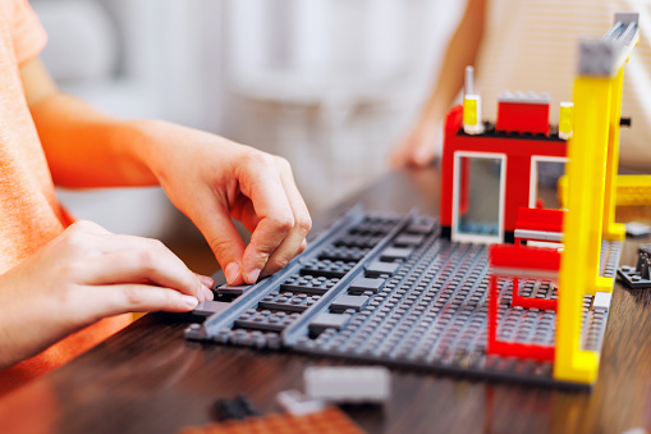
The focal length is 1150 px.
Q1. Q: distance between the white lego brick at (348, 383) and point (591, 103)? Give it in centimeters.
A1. 13.7

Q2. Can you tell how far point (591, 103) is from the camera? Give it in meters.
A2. 0.424

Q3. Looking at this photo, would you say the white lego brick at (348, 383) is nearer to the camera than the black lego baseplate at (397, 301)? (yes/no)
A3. yes

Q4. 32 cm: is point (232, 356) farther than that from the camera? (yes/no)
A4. yes

